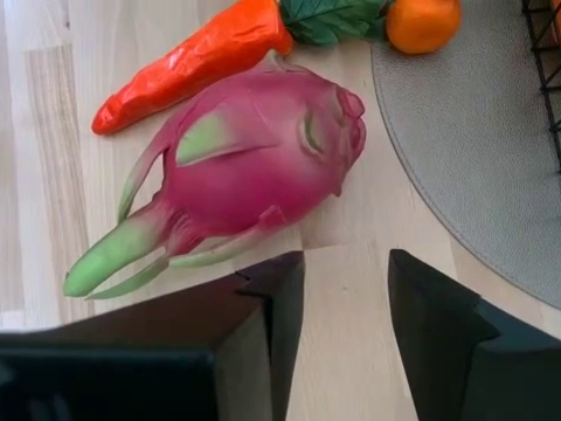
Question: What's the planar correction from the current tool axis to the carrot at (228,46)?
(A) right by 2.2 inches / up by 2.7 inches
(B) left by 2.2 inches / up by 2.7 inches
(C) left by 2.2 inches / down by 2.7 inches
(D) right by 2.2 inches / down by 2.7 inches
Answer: B

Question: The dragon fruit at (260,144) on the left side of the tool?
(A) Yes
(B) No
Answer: A

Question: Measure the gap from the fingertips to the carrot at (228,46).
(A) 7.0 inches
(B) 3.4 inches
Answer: A

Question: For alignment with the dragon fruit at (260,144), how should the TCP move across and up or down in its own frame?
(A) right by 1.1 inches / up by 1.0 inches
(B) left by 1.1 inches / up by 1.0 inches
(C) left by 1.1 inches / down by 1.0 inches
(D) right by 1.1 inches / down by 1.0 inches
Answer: B

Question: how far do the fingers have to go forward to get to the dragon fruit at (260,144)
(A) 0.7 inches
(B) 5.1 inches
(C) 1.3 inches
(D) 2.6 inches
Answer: D

